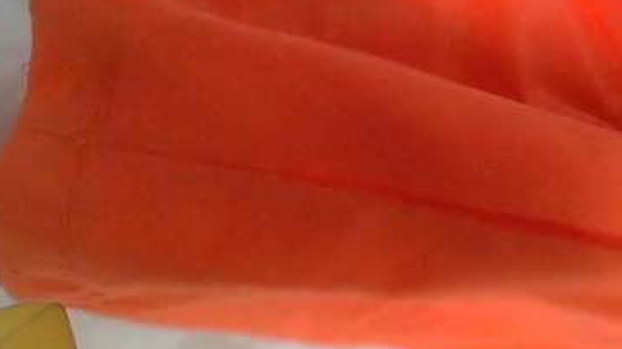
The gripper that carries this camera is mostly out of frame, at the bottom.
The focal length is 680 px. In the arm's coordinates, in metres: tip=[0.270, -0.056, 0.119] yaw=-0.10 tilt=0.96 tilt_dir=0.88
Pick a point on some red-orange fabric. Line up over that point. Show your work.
Red-orange fabric: at (406, 131)
Going straight down, the gripper lands at: (137, 320)
Error right in the picture ≈ 0.034 m
Error up in the picture ≈ 0.042 m
Picture right, in the arm's axes = (cos(yaw), sin(yaw)) = (cos(-0.10), sin(-0.10)) = (0.995, -0.100)
Picture up, in the arm's axes = (-sin(yaw), cos(yaw)) = (0.100, 0.995)
Move = error right × picture right + error up × picture up = 0.034 × (0.995, -0.100) + 0.042 × (0.100, 0.995) = (0.038, 0.038) m
Target = tip + move = (0.270, -0.056) + (0.038, 0.038) = (0.308, -0.018) m
Length of the move = √(0.038² + 0.038²) = 0.054 m
Lined up already (within 0.02 m)? 0.054 ≥ 0.02, so no
